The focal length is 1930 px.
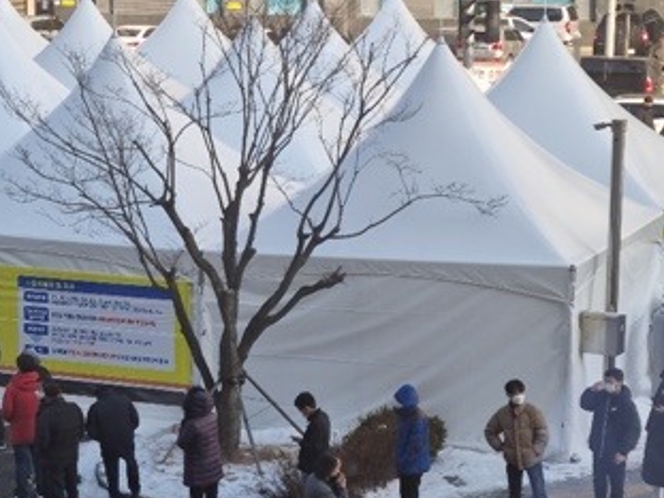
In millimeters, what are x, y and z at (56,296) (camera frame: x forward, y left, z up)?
(18738, 2690, -459)

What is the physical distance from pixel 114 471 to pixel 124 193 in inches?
124

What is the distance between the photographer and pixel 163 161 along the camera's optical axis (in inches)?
754

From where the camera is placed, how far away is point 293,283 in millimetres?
17810

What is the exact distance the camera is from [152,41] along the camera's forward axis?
31.1 meters

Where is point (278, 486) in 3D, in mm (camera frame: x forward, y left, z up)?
(16324, 453, -2010)

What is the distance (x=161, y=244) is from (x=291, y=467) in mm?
2920

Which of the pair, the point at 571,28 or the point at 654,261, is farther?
the point at 571,28

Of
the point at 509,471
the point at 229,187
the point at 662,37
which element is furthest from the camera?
the point at 662,37

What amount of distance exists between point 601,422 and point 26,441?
476 centimetres

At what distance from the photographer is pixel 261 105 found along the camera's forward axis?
21.6 metres

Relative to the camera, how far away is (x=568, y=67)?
22.8 m

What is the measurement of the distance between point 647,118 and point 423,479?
16.2 m

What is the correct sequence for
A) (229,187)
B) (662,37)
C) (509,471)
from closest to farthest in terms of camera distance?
(509,471) < (229,187) < (662,37)

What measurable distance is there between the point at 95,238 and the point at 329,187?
232 cm

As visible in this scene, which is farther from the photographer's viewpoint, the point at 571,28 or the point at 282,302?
the point at 571,28

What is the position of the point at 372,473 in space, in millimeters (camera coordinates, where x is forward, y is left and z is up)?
(16386, -344, -1905)

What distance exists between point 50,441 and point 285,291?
9.13 ft

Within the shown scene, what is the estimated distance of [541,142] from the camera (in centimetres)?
2200

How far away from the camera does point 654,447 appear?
15.9m

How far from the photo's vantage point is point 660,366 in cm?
1964

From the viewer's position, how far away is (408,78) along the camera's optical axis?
2896 cm
